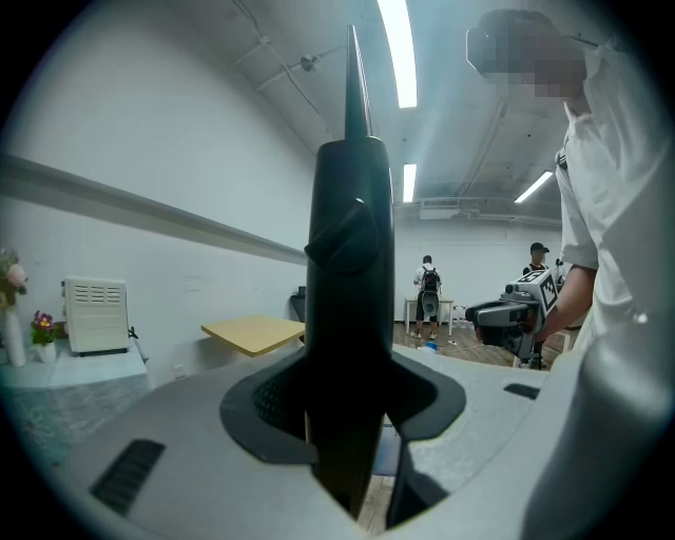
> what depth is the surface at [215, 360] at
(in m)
about 1.065 metres
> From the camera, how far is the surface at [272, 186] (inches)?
about 63.8 inches
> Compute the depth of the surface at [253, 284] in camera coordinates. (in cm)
about 151.8 centimetres
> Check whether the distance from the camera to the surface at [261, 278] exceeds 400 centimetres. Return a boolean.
false
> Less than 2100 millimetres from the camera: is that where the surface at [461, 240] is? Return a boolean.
false
